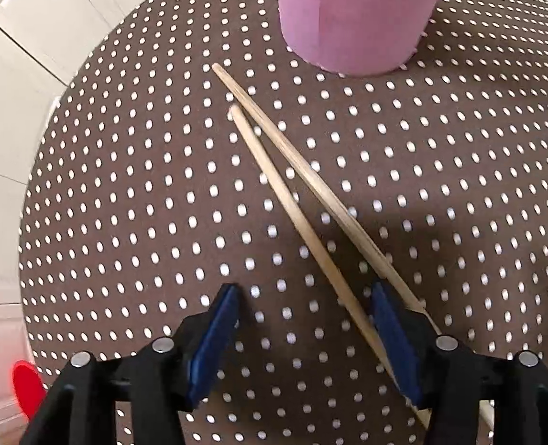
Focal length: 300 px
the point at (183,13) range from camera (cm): 14.4
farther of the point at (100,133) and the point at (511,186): point at (100,133)
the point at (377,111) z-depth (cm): 12.1
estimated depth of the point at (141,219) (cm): 12.7
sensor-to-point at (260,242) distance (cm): 11.8
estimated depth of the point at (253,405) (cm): 10.9
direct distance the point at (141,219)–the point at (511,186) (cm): 17.5
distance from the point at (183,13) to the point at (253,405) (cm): 21.6
